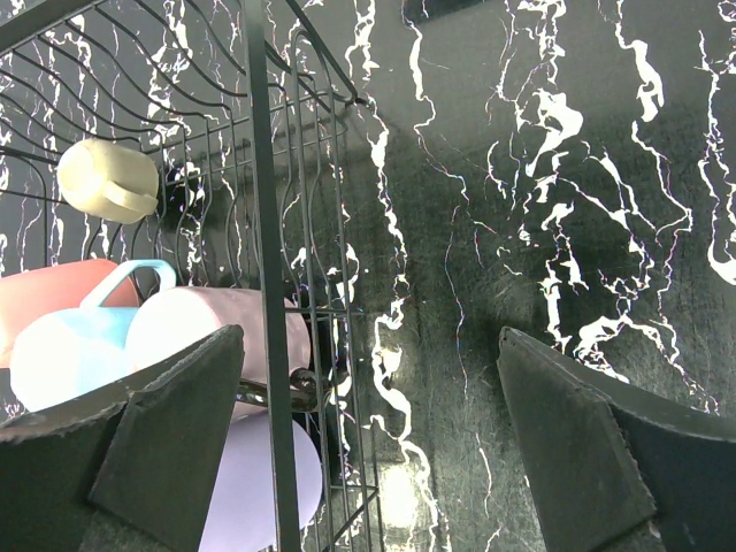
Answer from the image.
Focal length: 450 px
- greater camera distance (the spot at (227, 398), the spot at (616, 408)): The spot at (227, 398).
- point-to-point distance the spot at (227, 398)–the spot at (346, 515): 23.8 centimeters.
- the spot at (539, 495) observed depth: 11.3 centimeters.
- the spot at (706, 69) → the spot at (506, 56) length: 11.7 centimeters.
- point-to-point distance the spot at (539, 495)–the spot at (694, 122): 25.6 centimeters.
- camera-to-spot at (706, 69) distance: 26.1 centimeters.
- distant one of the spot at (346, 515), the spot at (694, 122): The spot at (346, 515).
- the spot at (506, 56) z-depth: 30.7 centimeters.
